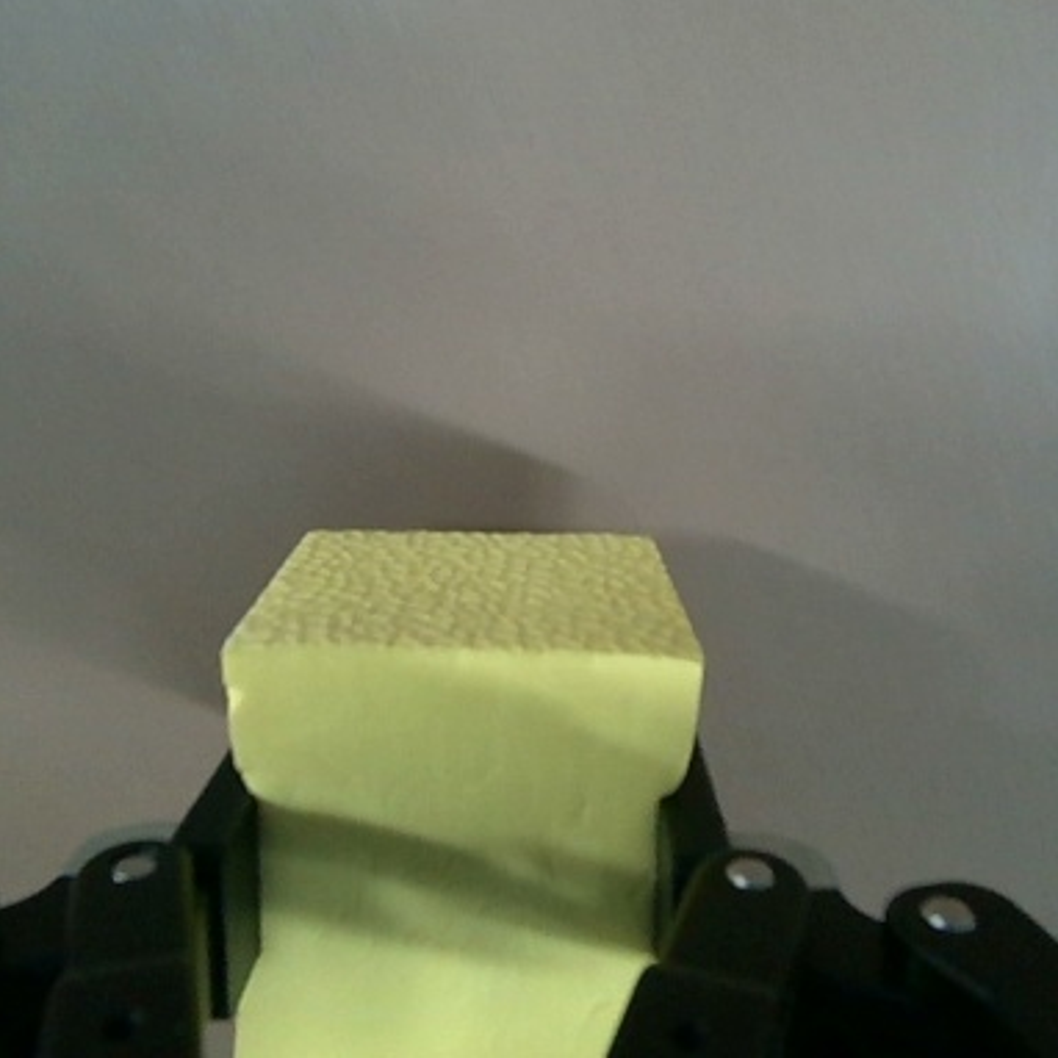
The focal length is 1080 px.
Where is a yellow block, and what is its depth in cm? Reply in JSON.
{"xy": [463, 704], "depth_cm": 13.1}
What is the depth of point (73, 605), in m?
0.233
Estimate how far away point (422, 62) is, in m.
0.200
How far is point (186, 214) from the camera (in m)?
0.211
